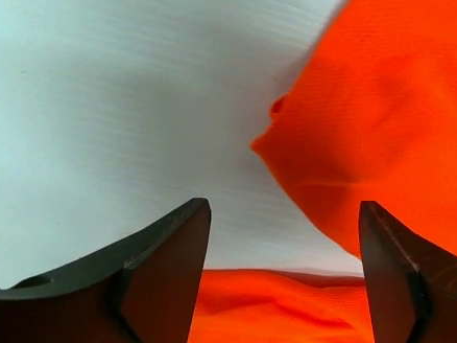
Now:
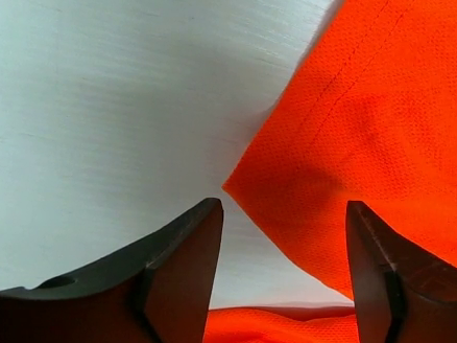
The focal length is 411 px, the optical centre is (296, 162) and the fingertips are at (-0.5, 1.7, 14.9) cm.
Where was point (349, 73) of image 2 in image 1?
[380, 35]
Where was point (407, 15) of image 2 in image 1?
out of view
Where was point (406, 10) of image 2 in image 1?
out of view
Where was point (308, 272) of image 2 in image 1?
[332, 238]
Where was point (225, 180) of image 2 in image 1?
[254, 139]
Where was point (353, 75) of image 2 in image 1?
[385, 37]
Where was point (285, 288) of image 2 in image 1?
[304, 252]
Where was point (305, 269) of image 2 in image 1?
[329, 235]
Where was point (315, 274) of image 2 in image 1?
[339, 241]
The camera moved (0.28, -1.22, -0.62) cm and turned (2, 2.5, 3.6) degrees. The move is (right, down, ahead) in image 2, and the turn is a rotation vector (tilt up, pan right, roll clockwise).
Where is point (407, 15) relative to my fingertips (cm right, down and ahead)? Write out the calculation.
Match in image 1: out of view, so can't triangulate
Depth by eye ≈ 15.2 cm
Right of the camera = (x - centre x) × depth / focal length = (407 - 296) × 15.2 / 411 = 4.1 cm
Down from the camera = (y - centre y) × depth / focal length = (15 - 162) × 15.2 / 411 = -5.4 cm
Offset = (right, down, depth) - fingertips = (4.1, -5.4, 15.2) - (-0.5, 1.7, 14.9) = (4.6, -7.1, 0.3) cm
If I closed now, would that point be between the fingertips? no
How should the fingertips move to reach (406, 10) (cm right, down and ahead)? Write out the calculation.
Match in image 1: out of view, so can't triangulate
Depth by eye ≈ 15.2 cm
Right of the camera = (x - centre x) × depth / focal length = (406 - 296) × 15.2 / 411 = 4.1 cm
Down from the camera = (y - centre y) × depth / focal length = (10 - 162) × 15.2 / 411 = -5.6 cm
Offset = (right, down, depth) - fingertips = (4.1, -5.6, 15.2) - (-0.5, 1.7, 14.9) = (4.6, -7.3, 0.3) cm
If I closed now, would that point be between the fingertips? no
